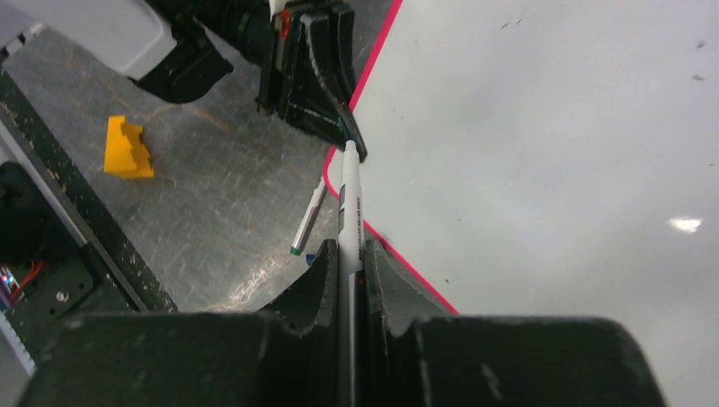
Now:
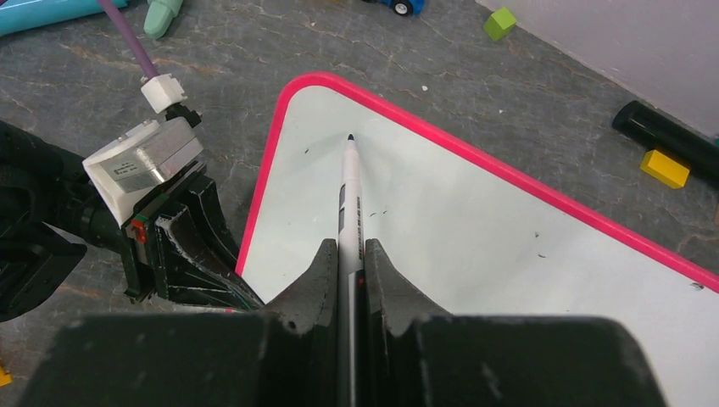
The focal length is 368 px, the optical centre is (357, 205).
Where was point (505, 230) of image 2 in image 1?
[659, 45]
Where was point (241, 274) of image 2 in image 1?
[353, 108]
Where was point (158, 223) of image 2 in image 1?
[302, 19]
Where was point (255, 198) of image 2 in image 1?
[390, 14]
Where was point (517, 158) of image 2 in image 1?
hidden
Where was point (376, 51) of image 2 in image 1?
out of view
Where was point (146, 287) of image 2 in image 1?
[272, 98]
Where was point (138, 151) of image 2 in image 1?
out of view
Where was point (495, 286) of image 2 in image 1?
[623, 128]
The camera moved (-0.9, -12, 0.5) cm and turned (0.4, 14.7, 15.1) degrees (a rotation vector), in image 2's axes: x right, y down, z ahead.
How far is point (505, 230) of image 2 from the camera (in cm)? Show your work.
Same point in image 1: (659, 45)
Lens distortion: small
Corrected for the turn = (659, 45) rotated by (-0.4, -14.7, -15.1) degrees = (485, 18)
Parallax in y = 18 - 230 = -212 px
Pixels from centre = 18 - 205 = -187 px
Depth = (focal length · move down - pixels from centre · move ahead) / parallax = (368 · (-12) - (-187) · 0.5) / (-212) = (-4416 - (-93.5)) / (-212) = -4322.5 / (-212) = 20.4 cm
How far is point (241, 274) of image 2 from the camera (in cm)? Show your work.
Same point in image 1: (353, 108)
Lens distortion: small
Corrected for the turn = (353, 108) rotated by (-0.4, -14.7, -15.1) degrees = (231, 124)
Parallax in y = 124 - 274 = -150 px
Pixels from centre = 124 - 205 = -81 px
Depth = (focal length · move down - pixels from centre · move ahead) / parallax = (368 · (-12) - (-81) · 0.5) / (-150) = (-4416 - (-40.5)) / (-150) = -4375.5 / (-150) = 29.2 cm
